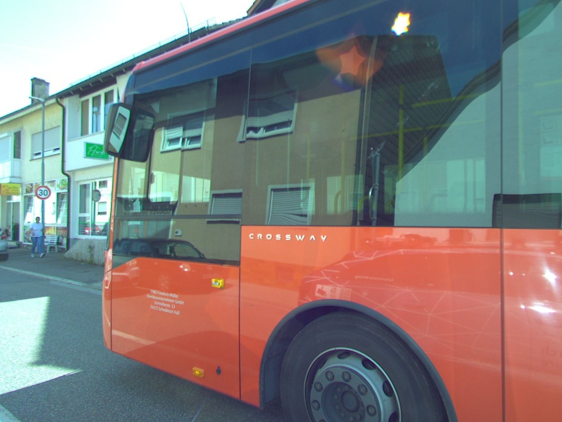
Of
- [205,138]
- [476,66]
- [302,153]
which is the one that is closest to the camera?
[476,66]

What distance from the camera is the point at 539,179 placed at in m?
1.60

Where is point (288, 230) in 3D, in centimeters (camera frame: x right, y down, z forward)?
(4, 12, 234)

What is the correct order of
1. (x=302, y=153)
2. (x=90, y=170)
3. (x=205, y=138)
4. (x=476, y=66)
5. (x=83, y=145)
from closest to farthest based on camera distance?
(x=476, y=66) < (x=302, y=153) < (x=205, y=138) < (x=83, y=145) < (x=90, y=170)

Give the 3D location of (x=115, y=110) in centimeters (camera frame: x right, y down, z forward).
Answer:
(-137, -80, 313)

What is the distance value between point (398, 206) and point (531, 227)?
0.56m

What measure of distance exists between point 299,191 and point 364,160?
0.41 metres

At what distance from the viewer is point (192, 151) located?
13.5 ft

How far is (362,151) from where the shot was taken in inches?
82.1

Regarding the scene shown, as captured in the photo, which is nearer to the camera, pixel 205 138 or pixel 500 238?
pixel 500 238

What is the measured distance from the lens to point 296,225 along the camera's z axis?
2293 mm

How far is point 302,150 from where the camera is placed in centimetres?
305

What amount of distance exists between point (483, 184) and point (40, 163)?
2074cm

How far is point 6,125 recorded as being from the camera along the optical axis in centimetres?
2097

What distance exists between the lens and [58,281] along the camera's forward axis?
10135 mm

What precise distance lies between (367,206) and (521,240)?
689 mm

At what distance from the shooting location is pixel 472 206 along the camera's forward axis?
1770mm

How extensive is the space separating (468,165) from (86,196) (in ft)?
57.0

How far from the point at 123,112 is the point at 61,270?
10799mm

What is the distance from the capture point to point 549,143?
166 cm

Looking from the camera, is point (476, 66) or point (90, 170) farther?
point (90, 170)

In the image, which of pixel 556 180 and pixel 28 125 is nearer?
pixel 556 180

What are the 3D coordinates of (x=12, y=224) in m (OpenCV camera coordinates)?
(-15.18, 0.74, 21.27)
